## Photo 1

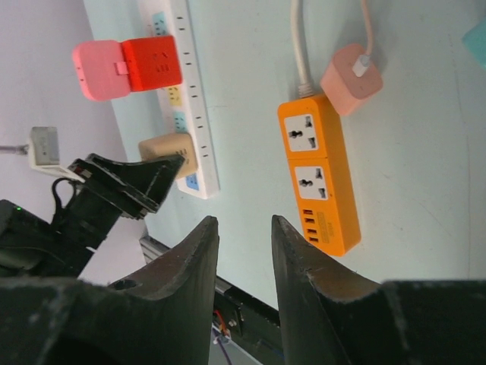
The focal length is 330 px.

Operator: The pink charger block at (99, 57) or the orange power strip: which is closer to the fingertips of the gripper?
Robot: orange power strip
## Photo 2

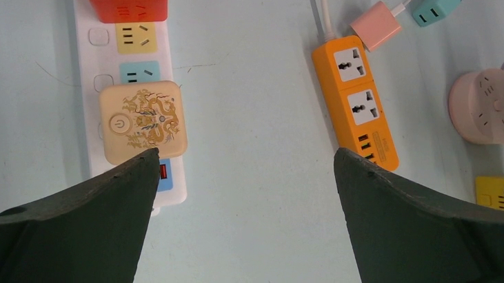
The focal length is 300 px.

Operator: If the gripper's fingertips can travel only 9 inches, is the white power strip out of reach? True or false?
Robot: false
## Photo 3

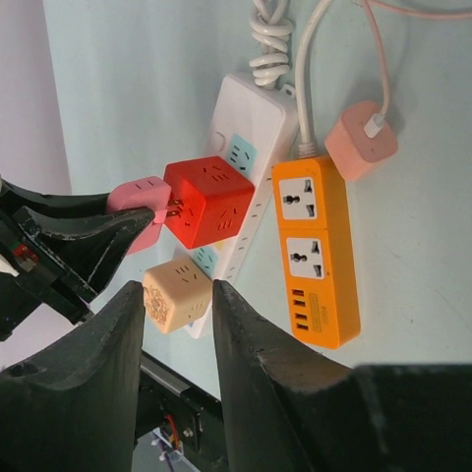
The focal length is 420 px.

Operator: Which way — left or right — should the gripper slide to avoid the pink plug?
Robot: right
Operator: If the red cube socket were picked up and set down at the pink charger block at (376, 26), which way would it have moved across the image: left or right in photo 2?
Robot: right
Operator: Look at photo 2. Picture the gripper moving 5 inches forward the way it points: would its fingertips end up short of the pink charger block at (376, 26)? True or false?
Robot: true
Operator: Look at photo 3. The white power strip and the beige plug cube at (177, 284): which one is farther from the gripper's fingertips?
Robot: beige plug cube
